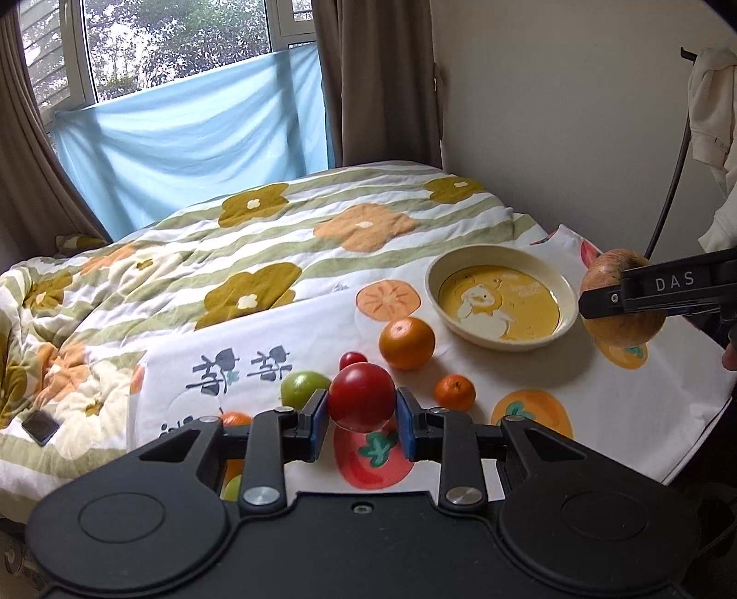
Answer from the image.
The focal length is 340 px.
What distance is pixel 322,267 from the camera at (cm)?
about 82.7 cm
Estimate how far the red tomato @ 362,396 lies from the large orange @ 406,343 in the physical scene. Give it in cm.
about 20.8 cm
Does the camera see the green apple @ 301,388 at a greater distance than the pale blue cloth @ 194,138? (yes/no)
no
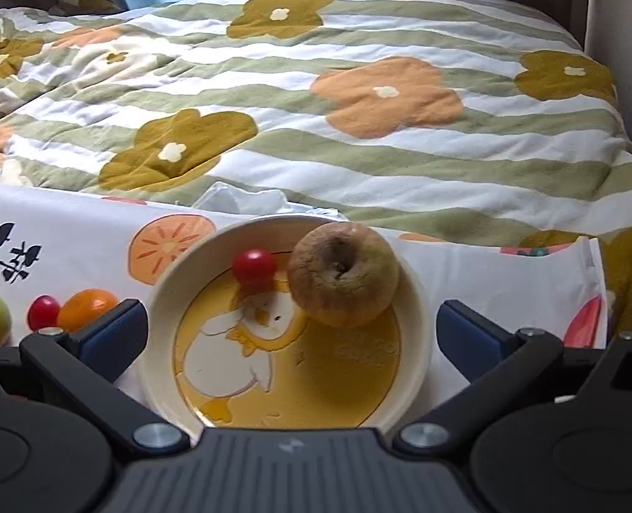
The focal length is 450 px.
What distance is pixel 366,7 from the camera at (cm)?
about 102.7 cm
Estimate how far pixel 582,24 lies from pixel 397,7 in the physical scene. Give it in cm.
about 61.4 cm
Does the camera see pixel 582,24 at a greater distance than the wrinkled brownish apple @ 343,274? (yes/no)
yes
